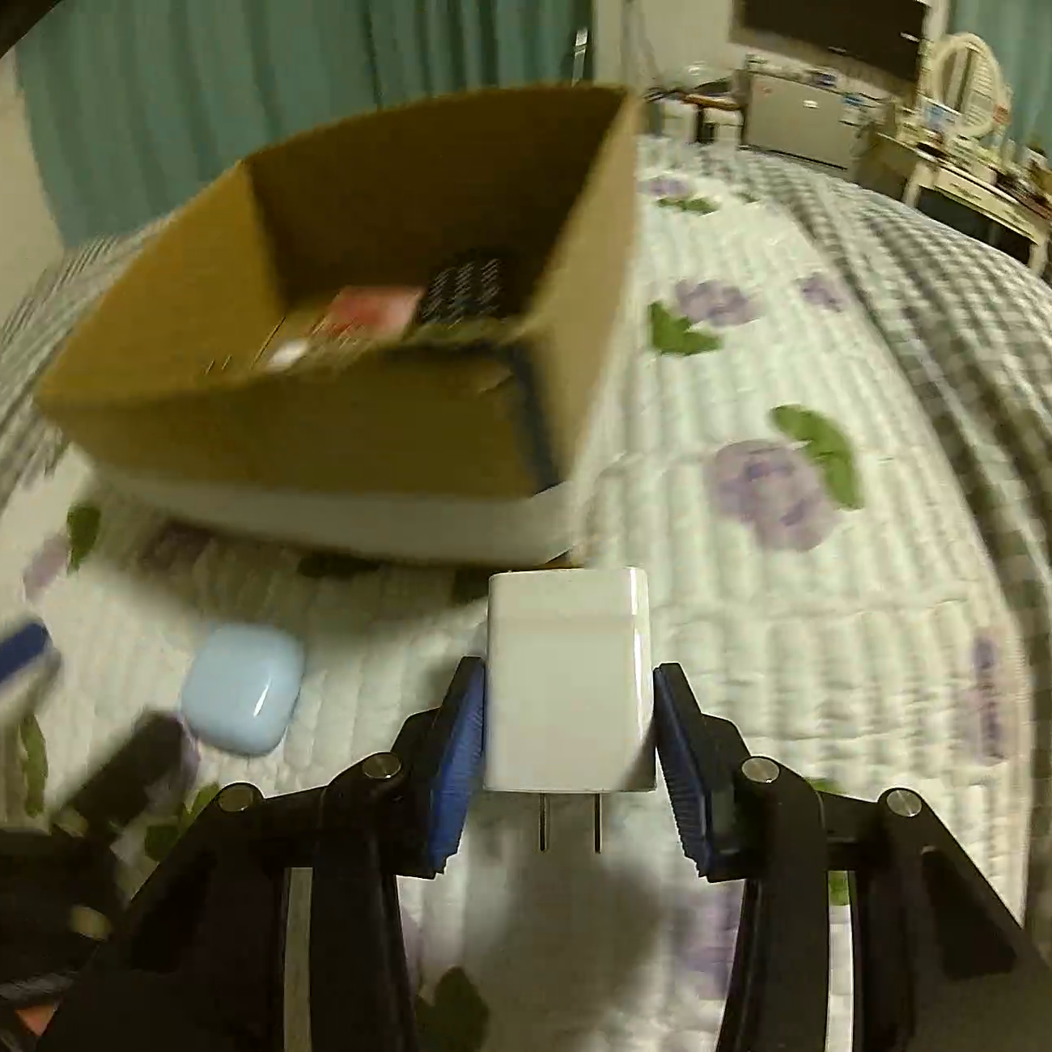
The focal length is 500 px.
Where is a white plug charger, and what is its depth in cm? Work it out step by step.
Position in the image: (568, 689)
Edges: (563, 569), (569, 793)
Apparent span = √((569 - 563)² + (793 - 569)²) = 224 px
Physical span ≈ 5.0 cm
Distance from the camera = focal length · physical span / apparent span = 500 · 5.0 / 224 = 11.2 cm
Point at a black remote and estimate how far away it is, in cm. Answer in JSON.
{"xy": [467, 284], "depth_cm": 19.4}
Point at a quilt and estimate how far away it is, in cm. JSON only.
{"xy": [855, 567], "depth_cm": 14.6}
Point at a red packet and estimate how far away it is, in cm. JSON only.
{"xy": [374, 312], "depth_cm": 22.5}
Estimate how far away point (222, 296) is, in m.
0.199
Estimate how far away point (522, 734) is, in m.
0.102
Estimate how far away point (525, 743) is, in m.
0.102
